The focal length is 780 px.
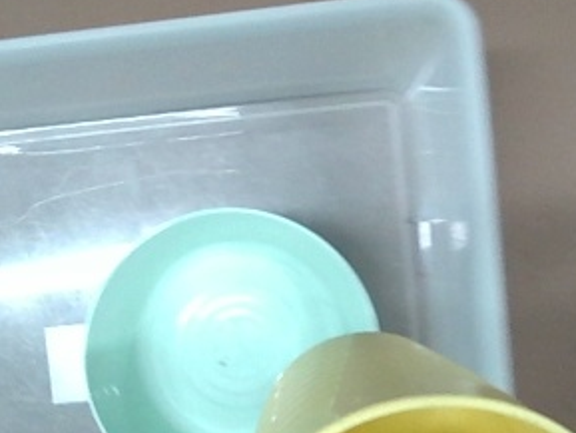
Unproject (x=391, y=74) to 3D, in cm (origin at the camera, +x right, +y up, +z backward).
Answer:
(4.4, 5.9, -33.1)

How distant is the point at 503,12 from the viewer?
35.3 cm

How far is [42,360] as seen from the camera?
349 millimetres

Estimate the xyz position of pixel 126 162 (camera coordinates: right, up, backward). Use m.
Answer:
(-0.073, 0.024, -0.354)

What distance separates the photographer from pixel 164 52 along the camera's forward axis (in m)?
0.278

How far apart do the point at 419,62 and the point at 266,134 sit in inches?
3.09

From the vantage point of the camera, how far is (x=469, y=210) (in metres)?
0.276

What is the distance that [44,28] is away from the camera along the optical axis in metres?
0.361

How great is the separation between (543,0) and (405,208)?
0.368ft

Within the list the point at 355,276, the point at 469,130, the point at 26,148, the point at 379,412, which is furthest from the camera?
the point at 26,148

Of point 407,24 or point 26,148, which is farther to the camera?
point 26,148

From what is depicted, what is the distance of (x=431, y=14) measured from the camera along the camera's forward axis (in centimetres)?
26.2

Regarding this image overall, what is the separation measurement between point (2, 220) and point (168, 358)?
0.323 ft

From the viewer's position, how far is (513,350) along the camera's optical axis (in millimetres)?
347

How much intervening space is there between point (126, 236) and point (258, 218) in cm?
6.2

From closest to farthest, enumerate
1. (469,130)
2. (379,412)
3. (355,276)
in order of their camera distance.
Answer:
(379,412) → (469,130) → (355,276)

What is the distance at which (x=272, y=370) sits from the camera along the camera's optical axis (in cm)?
34.5

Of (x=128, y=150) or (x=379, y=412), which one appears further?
(x=128, y=150)

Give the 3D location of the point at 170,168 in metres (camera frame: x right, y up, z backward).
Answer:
(-0.053, 0.021, -0.353)

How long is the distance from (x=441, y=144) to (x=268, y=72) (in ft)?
0.247

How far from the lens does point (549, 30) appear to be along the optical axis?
35.2 centimetres

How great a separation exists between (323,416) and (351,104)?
0.750 ft

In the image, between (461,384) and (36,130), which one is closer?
(461,384)
